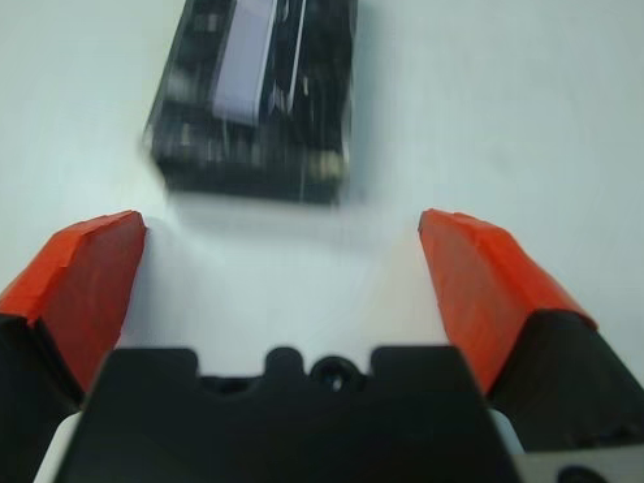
| line length the point at x=567, y=128 to the point at x=224, y=50 (mm) | 130 |
| the point at x=284, y=130 depth value (mm) | 114 |
| true distance the point at x=284, y=130 to the point at x=483, y=34 (mm) | 117 |
| the point at x=176, y=146 depth estimate (mm) | 108 |
| depth to the point at x=483, y=34 (mm) | 179 |
| sensor-to-point at x=491, y=4 distance (mm) | 189 |
